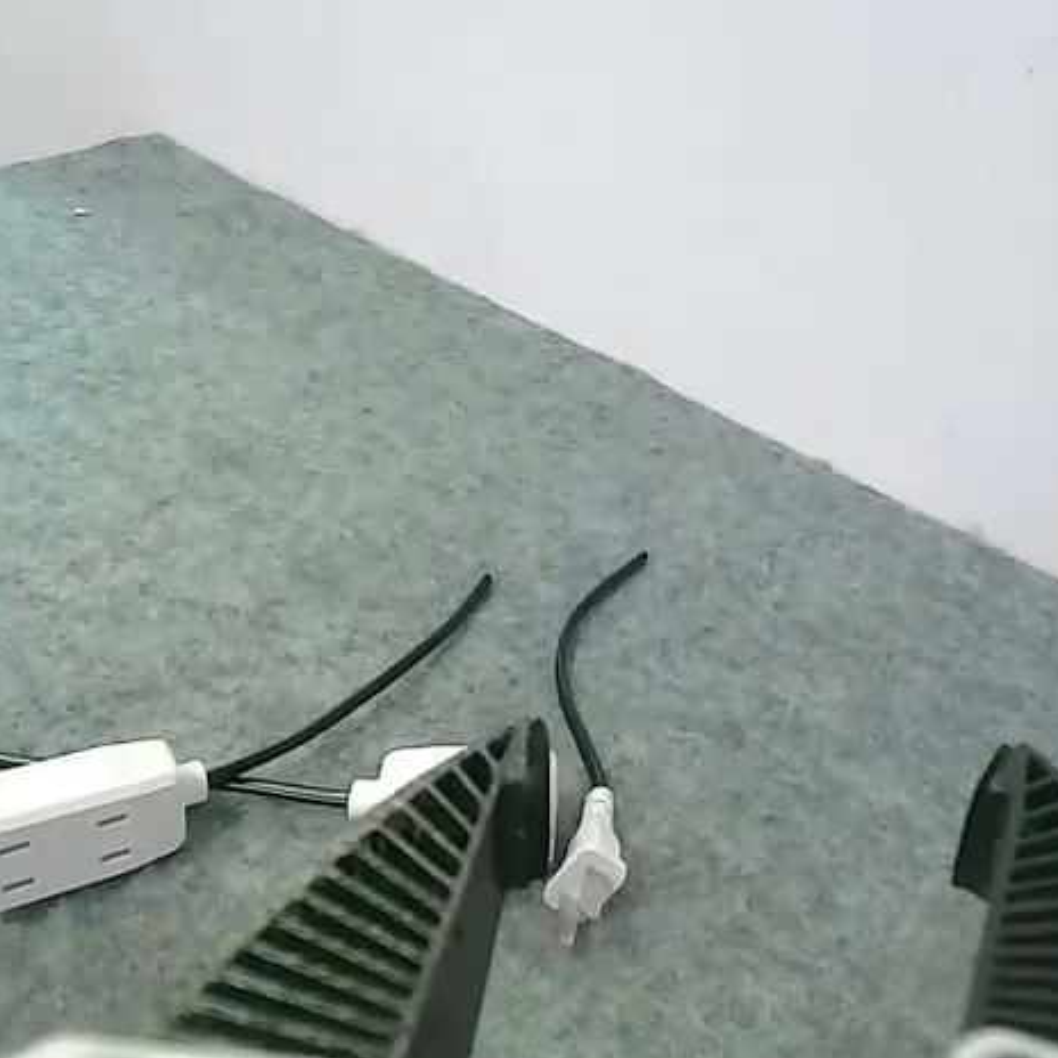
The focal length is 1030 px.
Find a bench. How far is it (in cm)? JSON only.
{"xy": [160, 411], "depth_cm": 41.8}
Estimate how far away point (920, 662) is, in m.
0.379
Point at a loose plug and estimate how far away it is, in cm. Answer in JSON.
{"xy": [587, 867], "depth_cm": 27.7}
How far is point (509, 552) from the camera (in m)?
0.388
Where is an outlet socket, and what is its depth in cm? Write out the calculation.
Pixel: (78, 824)
Endpoints: (67, 755), (102, 880)
Apparent size = sqrt((102 - 67)^2 + (880 - 755)^2) = 130 px
Physical size ≈ 3.3 cm
Depth = focal length * physical size / apparent size = 1030 * 3.3 / 130 = 26.1 cm
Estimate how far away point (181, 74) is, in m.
0.639
